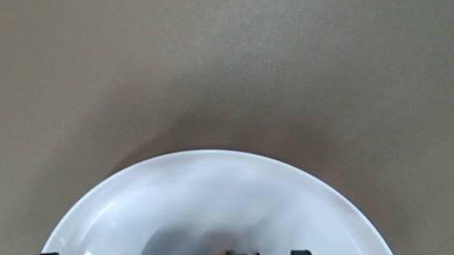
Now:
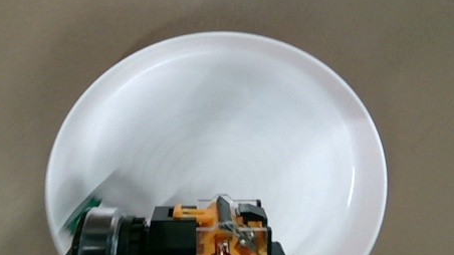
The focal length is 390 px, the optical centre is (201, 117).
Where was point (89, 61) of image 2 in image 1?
[80, 176]
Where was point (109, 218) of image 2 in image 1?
moved
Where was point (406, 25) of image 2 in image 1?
[419, 133]
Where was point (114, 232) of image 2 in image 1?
moved
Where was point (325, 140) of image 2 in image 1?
out of view
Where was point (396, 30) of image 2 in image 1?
[408, 139]
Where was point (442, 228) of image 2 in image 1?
out of view
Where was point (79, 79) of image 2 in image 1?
[70, 195]
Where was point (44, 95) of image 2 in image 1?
[35, 211]
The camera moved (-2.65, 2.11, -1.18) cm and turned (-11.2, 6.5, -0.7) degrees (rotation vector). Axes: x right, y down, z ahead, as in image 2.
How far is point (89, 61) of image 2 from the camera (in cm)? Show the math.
In image 1: (80, 176)
Lens distortion: small
Without the rotation = (80, 176) rotated by (11.2, -6.5, 0.7) degrees = (31, 98)
Shift in x = 31 - 89 = -58 px
Pixels from centre = 31 - 201 = -170 px
Depth = (focal length · move right - pixels from centre · move ahead) / shift = (390 · (-2.65) - (-170) · (-1.18)) / (-58) = (-1033.5 - 200.6) / (-58) = -1234.1 / (-58) = 21.3 cm
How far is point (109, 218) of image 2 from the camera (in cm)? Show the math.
In image 1: it moved, so can't triangulate
Estimated depth ≈ 13.7 cm
